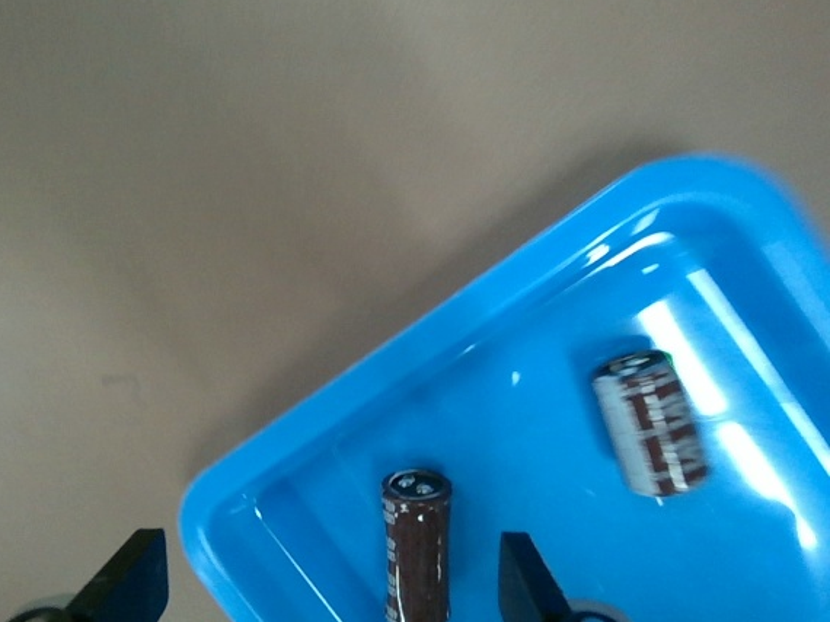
claw tip to the blue tray located at [692, 261] distance:
16.3 centimeters.
horizontal and vertical fingertip correction for the capacitor located at [417, 494]:
Right: 2.9 centimeters, up: 0.0 centimeters.
fingertips to the capacitor located at [417, 494] along approach axis:
5.7 centimeters.
